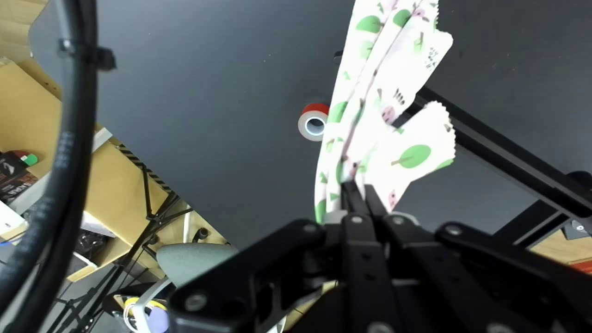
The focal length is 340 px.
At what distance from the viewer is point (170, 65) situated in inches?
20.00

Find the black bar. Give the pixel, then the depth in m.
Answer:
(504, 149), 0.244 m

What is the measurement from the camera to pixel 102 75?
0.538m

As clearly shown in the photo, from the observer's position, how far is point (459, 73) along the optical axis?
1.432 feet

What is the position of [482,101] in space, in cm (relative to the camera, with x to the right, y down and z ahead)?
(24.6, -9.0, 45.3)

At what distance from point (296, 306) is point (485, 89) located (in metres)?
0.435

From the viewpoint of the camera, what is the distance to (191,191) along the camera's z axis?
2.207ft

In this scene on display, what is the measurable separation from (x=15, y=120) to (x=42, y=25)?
3.045ft

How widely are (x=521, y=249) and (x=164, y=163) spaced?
24.29 inches

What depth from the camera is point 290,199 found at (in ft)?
2.085

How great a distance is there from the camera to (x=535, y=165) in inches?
10.00

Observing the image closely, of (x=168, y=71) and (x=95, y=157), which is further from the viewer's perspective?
(x=95, y=157)

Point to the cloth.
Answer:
(374, 120)

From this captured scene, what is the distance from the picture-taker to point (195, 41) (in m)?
0.477

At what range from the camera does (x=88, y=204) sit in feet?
4.127

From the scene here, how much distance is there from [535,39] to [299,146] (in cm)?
33.8

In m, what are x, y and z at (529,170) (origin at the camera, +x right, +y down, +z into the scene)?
(0.173, 0.002, 0.254)

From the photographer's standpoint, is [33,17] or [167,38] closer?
[167,38]

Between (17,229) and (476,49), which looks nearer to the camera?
(476,49)
